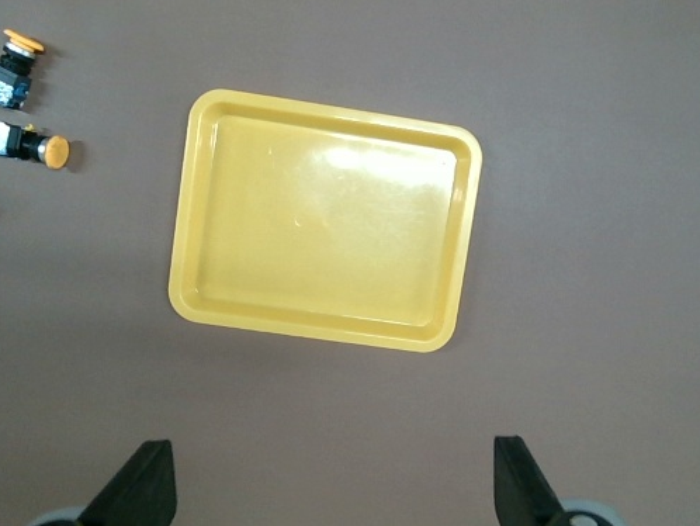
What's the camera depth reading for the point at x=111, y=296? Round it.
about 65 cm

Under 30 cm from the camera, the point at x=430, y=414?
no

I want to know how far the point at x=682, y=207 is from the camera. Round it.
about 64 cm

